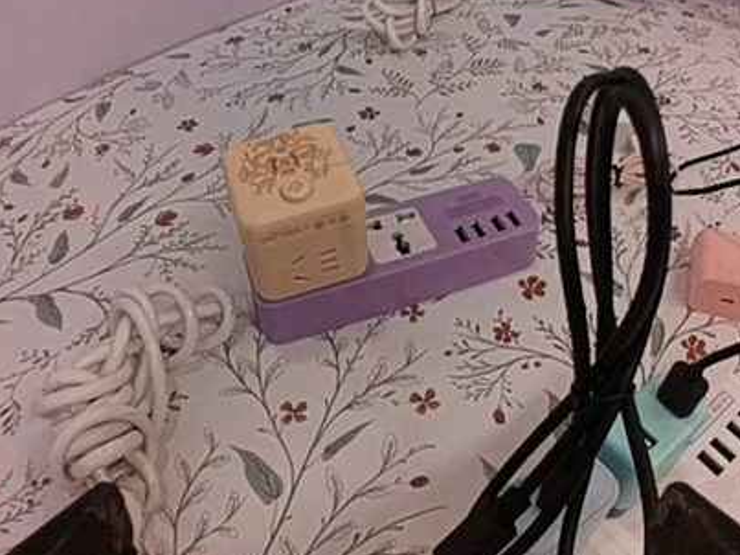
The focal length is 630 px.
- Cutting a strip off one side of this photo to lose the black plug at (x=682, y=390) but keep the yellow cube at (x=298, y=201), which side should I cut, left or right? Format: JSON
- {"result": "right"}
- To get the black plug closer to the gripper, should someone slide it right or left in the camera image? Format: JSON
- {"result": "left"}
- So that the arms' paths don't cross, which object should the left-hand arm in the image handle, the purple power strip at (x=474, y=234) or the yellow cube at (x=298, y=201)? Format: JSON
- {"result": "the yellow cube"}
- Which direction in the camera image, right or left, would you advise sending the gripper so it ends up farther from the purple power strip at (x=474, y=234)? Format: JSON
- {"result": "left"}
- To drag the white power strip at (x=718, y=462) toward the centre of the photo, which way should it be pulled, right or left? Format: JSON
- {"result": "left"}
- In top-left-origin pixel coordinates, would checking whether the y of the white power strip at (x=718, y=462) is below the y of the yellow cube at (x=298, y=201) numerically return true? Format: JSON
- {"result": "no"}
